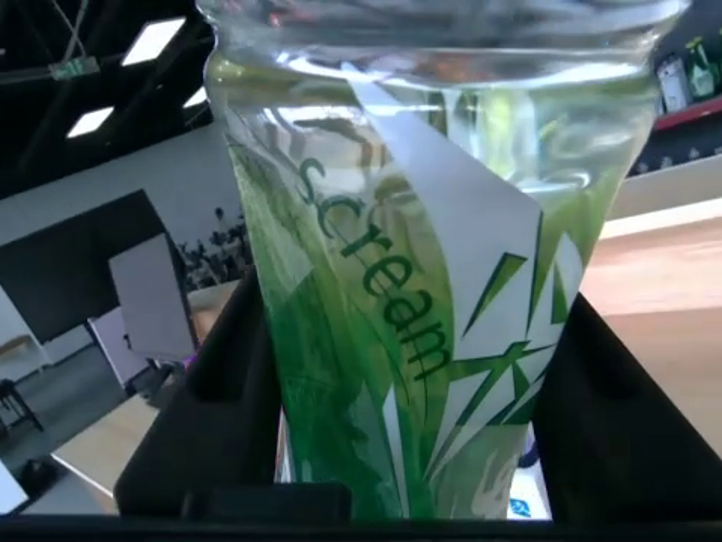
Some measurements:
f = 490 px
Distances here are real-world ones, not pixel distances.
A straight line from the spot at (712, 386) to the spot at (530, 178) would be 54.3 cm long.
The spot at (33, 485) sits 388.1 cm from the camera.
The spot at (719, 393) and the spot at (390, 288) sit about 53.9 cm from each other.
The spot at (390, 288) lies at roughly 7.3 cm from the camera.
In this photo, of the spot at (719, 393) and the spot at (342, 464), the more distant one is the spot at (719, 393).
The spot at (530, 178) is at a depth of 6.8 cm.
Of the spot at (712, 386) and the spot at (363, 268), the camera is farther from the spot at (712, 386).
